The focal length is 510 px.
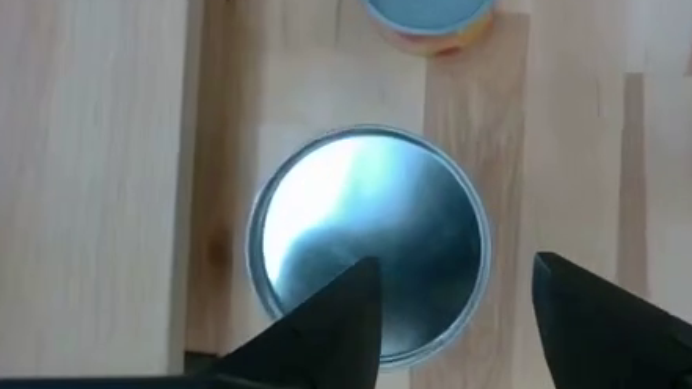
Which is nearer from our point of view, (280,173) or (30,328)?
(280,173)

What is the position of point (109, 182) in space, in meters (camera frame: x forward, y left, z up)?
(0.216, 0.094, 0.005)

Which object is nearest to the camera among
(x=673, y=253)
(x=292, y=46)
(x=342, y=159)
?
(x=342, y=159)

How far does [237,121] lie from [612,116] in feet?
0.576

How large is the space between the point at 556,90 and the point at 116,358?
218 mm

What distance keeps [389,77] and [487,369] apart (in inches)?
5.59

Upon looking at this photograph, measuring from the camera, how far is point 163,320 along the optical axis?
21.1cm

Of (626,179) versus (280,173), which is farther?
(626,179)

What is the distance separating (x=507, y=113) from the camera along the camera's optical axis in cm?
22.6

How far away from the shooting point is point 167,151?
0.693 ft

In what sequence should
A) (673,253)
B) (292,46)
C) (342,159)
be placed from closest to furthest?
(342,159), (673,253), (292,46)

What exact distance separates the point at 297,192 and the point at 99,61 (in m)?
0.124

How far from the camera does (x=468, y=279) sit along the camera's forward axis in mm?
136

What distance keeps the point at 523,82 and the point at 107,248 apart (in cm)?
19.1

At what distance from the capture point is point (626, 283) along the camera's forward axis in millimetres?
214

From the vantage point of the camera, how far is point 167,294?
21.1cm

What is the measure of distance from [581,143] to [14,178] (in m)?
0.242

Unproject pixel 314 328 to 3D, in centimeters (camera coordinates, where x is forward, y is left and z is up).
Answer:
(7.2, 0.4, -1.9)

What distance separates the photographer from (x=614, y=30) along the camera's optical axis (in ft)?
0.711

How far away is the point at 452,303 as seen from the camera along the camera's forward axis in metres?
0.137

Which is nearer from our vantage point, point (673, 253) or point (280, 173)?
point (280, 173)

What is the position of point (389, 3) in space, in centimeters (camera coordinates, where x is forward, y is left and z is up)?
(21.0, -1.9, 7.9)

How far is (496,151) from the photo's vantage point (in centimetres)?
22.7
